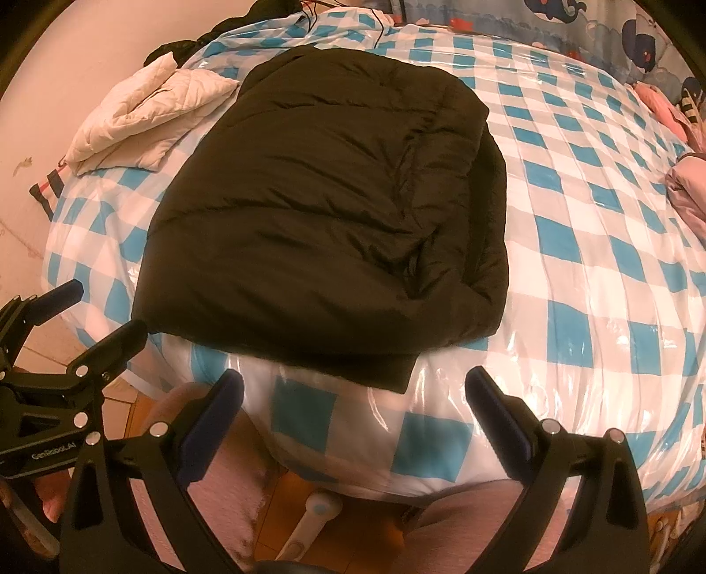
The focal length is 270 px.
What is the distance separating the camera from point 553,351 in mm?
182

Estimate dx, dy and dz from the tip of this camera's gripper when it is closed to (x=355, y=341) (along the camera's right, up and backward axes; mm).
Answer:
(-1, 14, -3)

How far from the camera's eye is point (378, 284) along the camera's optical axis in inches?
4.98

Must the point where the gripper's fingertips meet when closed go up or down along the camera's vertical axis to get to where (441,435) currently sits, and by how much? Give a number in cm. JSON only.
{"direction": "down", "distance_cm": 7.0}

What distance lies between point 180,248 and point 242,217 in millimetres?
47

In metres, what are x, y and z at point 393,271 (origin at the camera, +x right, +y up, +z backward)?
(0.021, 0.013, -0.143)

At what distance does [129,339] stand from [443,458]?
0.22 m

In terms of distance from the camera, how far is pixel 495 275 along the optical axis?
0.580 feet

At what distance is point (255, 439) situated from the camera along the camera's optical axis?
220 millimetres

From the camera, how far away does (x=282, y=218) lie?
135mm

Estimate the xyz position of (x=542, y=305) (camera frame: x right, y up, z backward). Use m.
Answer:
(0.169, -0.009, -0.202)

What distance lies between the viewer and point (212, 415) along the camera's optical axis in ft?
0.25

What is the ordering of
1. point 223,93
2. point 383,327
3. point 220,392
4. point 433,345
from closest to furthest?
1. point 220,392
2. point 383,327
3. point 433,345
4. point 223,93

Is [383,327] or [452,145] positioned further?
[452,145]

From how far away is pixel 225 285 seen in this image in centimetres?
12.7

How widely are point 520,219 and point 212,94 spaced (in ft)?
1.90

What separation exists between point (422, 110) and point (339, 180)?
9.4 cm

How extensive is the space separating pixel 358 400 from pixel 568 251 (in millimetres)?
263

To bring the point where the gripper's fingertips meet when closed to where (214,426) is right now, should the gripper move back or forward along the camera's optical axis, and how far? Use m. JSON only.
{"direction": "back", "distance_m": 0.054}

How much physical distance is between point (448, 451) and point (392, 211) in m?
0.18

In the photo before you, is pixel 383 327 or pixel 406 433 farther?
pixel 406 433

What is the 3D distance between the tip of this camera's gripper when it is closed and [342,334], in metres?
0.02

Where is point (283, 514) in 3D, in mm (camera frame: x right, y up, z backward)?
(-191, -589, -539)

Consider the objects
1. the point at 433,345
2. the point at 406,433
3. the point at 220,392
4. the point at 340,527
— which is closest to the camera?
the point at 220,392

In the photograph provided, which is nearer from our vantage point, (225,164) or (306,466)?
(225,164)

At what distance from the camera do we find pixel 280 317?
12.5 centimetres

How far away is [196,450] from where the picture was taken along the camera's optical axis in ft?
0.20
